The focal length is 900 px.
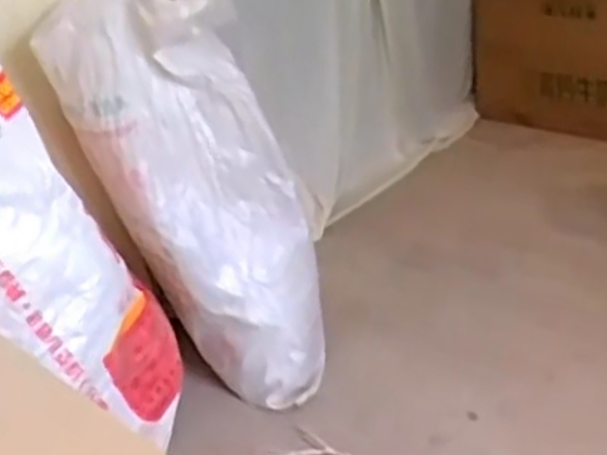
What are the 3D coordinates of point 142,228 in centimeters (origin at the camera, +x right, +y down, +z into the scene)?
(-23.7, 0.2, 131.5)

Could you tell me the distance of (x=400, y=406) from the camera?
1375 millimetres

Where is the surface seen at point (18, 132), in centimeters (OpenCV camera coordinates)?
(-35.1, -11.7, 108.7)

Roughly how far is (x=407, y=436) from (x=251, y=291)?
0.31 m

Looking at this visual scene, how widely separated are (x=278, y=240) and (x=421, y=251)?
510 millimetres

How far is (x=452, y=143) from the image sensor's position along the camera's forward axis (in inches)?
81.14

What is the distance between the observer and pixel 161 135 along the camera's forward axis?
1.23 metres

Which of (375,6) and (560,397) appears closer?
(560,397)

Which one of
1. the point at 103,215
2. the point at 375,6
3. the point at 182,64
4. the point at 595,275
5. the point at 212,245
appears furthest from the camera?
the point at 375,6

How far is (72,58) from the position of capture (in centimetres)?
115.4

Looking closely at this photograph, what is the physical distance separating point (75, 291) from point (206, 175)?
263 millimetres

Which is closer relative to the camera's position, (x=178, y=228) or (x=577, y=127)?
(x=178, y=228)

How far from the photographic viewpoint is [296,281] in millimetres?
1409

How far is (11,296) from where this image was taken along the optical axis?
1.09 metres

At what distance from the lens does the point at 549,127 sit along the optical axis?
2166 millimetres

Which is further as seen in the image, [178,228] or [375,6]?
[375,6]

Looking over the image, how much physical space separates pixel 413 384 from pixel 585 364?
280 mm

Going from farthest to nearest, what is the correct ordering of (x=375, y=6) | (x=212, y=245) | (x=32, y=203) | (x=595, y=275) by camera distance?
(x=375, y=6)
(x=595, y=275)
(x=212, y=245)
(x=32, y=203)

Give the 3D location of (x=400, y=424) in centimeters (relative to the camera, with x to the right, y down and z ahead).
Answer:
(14.3, 29.0, 134.3)

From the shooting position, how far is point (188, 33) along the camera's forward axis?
1164mm

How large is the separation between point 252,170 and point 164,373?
0.32 meters

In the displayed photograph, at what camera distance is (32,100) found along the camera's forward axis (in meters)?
1.38

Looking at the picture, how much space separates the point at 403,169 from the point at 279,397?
0.78 m
